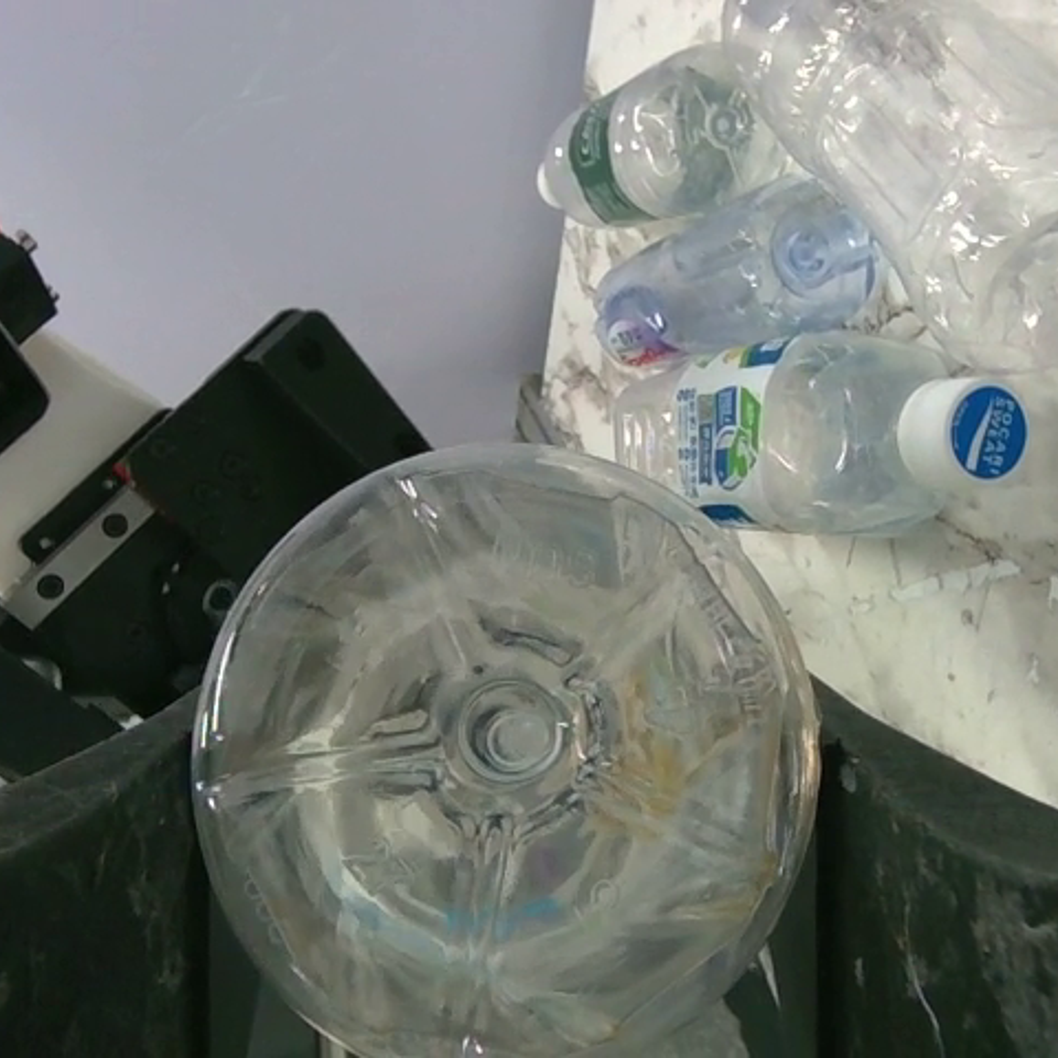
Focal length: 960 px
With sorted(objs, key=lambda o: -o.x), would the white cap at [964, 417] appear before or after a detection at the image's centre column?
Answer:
before
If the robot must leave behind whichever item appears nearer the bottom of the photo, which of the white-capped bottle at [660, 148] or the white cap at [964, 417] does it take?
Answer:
the white-capped bottle
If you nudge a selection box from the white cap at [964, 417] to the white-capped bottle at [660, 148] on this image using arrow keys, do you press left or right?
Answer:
left
